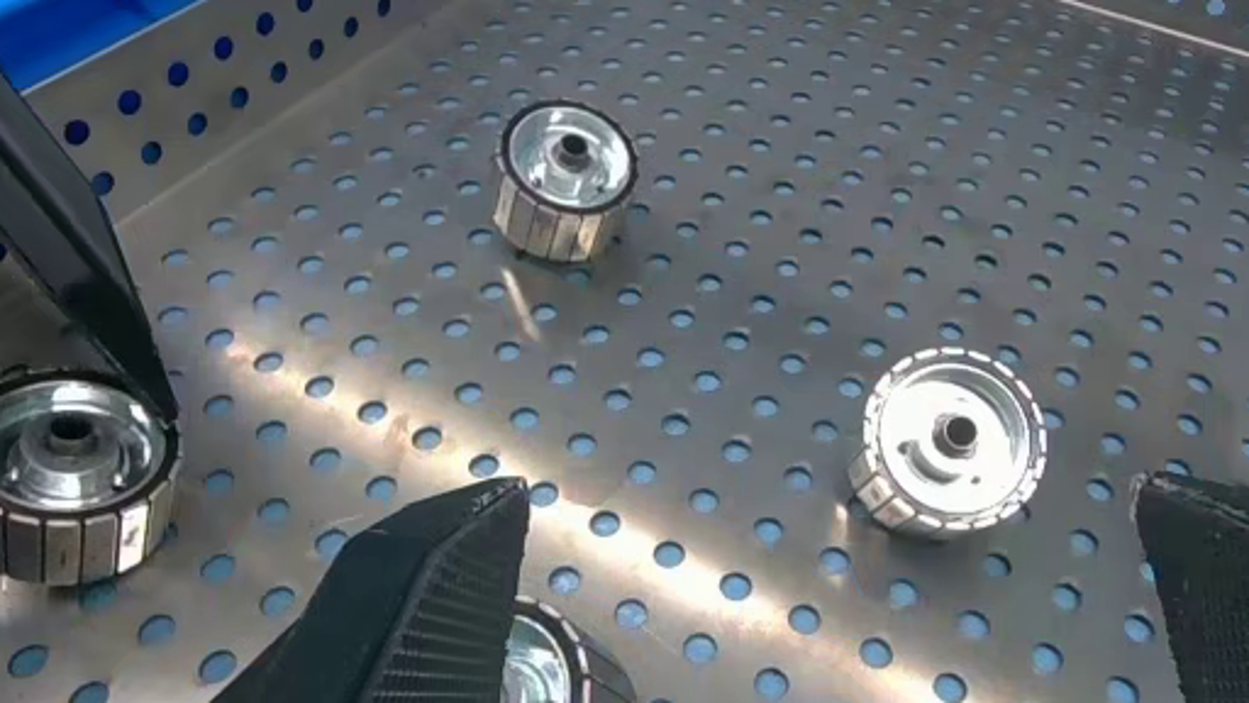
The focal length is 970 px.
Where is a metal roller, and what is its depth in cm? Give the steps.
Position in the image: (64, 462)
Endpoints: (68, 369), (68, 584)
Apparent size = 584 - 369 = 215 px
True size ≈ 4.3 cm
Depth = focal length × true size / apparent size = 970 × 4.3 / 215 = 19.4 cm
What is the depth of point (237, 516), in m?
0.213
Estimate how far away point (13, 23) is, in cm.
22.5
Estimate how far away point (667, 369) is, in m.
0.254
